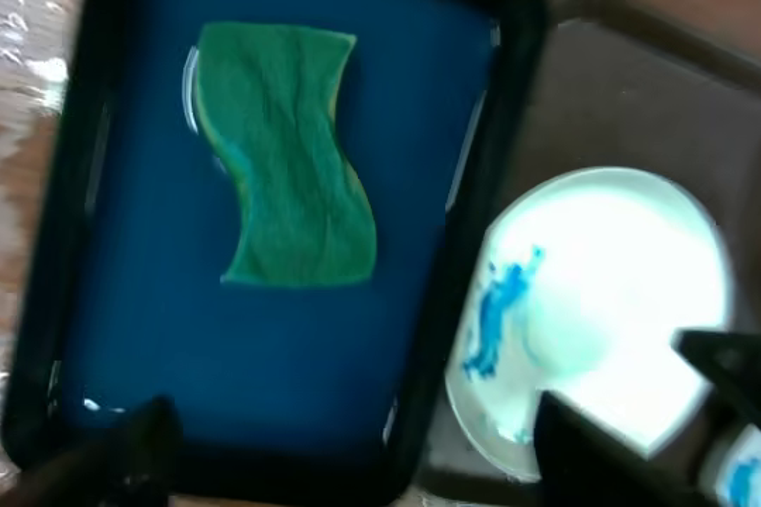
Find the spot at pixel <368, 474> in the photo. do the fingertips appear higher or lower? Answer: The fingertips are higher in the photo.
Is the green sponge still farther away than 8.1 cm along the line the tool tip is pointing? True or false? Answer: True.
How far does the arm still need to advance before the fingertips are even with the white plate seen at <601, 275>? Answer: Looks like 17.0 cm.
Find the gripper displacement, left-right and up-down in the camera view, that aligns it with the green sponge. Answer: Move 3.6 cm to the left and 5.6 cm up.
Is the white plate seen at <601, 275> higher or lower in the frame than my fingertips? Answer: The white plate seen at <601, 275> is higher in the frame.
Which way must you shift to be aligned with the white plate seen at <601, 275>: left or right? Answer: Right!
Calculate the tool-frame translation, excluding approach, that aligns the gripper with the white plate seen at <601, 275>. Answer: The sideways and vertical offset from the gripper's axis to the white plate seen at <601, 275> is 14.8 cm to the right and 5.9 cm down.
